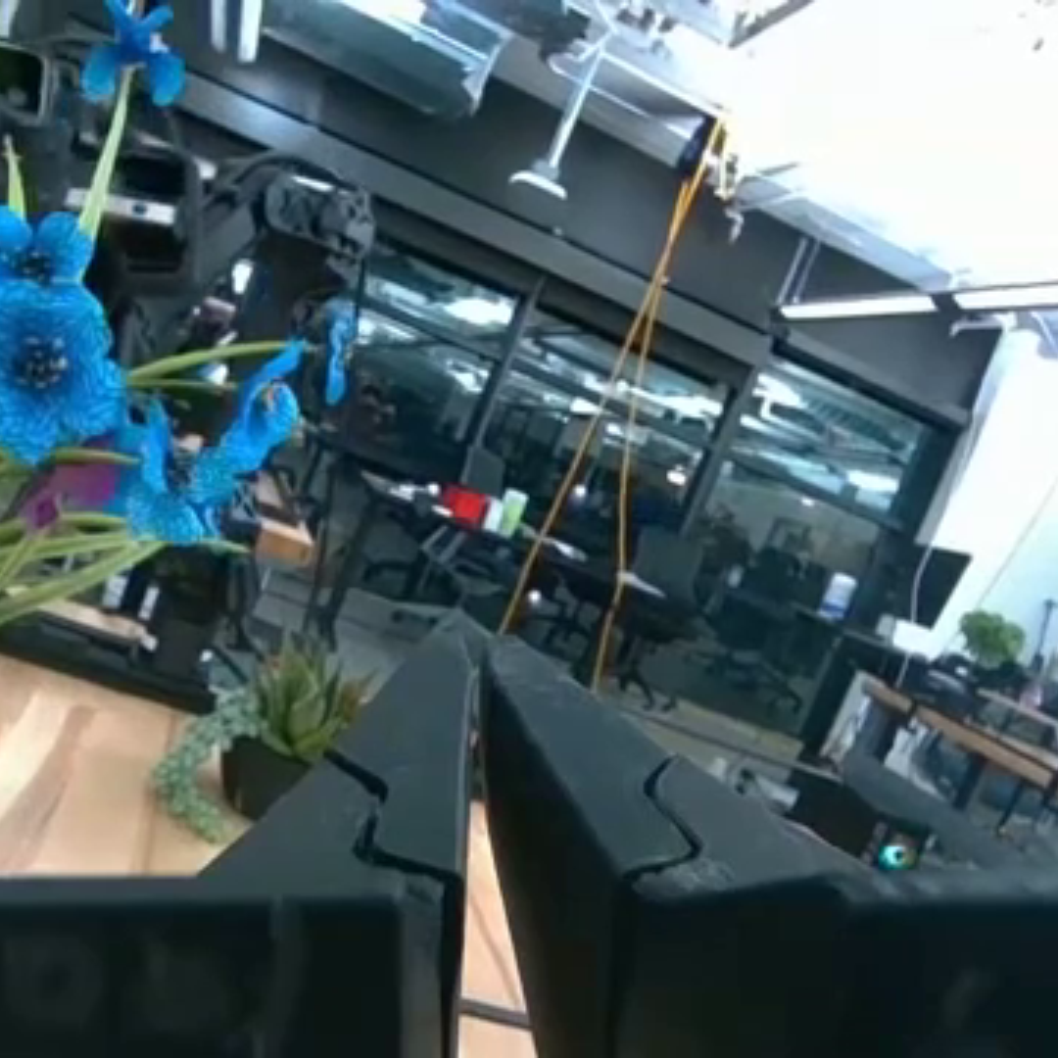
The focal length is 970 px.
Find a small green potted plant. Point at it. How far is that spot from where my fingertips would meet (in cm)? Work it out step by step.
Where the fingertips would meet: pixel (498, 686), depth: about 10.9 cm
Small green potted plant: pixel (274, 721), depth: about 58.5 cm
Forward = object depth - fingertip depth = 58.5 - 10.9 = 47.6 cm
Right of the fingertips: about -8.9 cm
Down from the fingertips: about 10.2 cm
Straight-line distance = sqrt(forward^2 + right^2 + down^2) = sqrt(47.6^2 + (-8.9)^2 + 10.2^2) = 49.5 cm
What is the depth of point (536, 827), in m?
0.079
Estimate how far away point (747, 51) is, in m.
3.460
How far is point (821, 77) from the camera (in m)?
3.440
